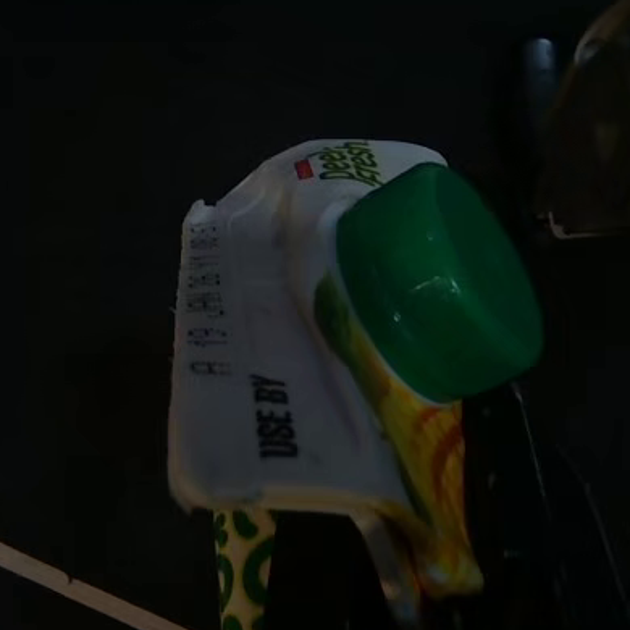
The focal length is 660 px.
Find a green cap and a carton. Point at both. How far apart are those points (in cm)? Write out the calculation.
Green cap: pixel (430, 281), depth ≈ 6.5 cm
Carton: pixel (341, 388), depth ≈ 6.6 cm
Offset in the image plane ≈ 1.4 cm
Depth offset = 6.6 - 6.5 = 0.1 cm
Straight-line distance = sqrt(offset in the image plane^2 + depth offset^2) = sqrt(1.4^2 + 0.1^2) = 1.4 cm
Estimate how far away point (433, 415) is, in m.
0.069
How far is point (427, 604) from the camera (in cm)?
6.4
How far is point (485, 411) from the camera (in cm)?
7.3
